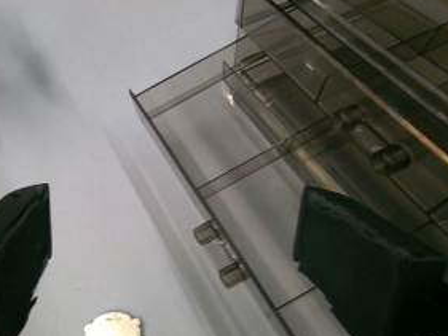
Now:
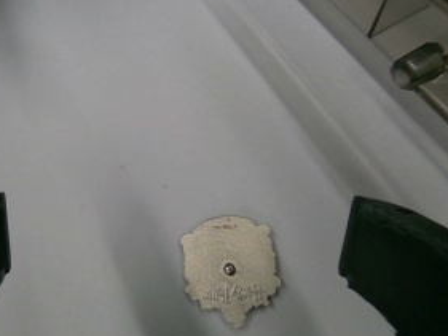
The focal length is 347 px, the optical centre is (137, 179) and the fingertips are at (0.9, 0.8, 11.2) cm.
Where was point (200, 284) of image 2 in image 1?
out of view
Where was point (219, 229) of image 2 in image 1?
[109, 321]
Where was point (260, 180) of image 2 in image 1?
[138, 287]
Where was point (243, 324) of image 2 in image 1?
out of view
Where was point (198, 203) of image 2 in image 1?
[98, 301]
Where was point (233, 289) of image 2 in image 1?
out of view
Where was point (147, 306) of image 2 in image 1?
out of view
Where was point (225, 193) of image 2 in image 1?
[116, 295]
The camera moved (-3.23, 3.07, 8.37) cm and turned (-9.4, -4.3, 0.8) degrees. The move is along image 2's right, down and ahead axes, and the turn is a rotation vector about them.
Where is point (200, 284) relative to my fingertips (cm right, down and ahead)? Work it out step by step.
In image 1: out of view, so can't triangulate
Depth ≈ 13.3 cm
Right of the camera = (x - centre x) * depth / focal length = (200 - 137) * 13.3 / 347 = 2.4 cm
Down from the camera = (y - centre y) * depth / focal length = (284 - 179) * 13.3 / 347 = 4.0 cm
Offset = (right, down, depth) - fingertips = (2.4, 4.0, 13.3) - (0.9, 0.8, 11.2) = (1.5, 3.2, 2.1) cm
If I closed now, would that point be between the fingertips? no
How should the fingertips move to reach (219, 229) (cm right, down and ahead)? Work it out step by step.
In image 1: (109, 321)
Lens distortion: small
With the camera's turn undone = (109, 321) rotated by (9.4, 4.3, -0.8) degrees = (137, 258)
Disparity in x = 137 - 219 = -82 px
Pixels from centre = 137 - 137 = 0 px
Depth = (focal length * move right - pixels from centre * move ahead) / disparity = (347 * (-3.23) - 0 * 8.37) / (-82) = (-1120.81 - 0) / (-82) = -1120.81 / (-82) = 13.7 cm
Right of the camera = (x - centre x) * depth / focal length = (219 - 137) * 13.7 / 347 = 3.2 cm
Down from the camera = (y - centre y) * depth / focal length = (229 - 179) * 13.7 / 347 = 2.0 cm
Offset = (right, down, depth) - fingertips = (3.2, 2.0, 13.7) - (0.9, 0.8, 11.2) = (2.3, 1.2, 2.5) cm
If I closed now, would that point be between the fingertips? no
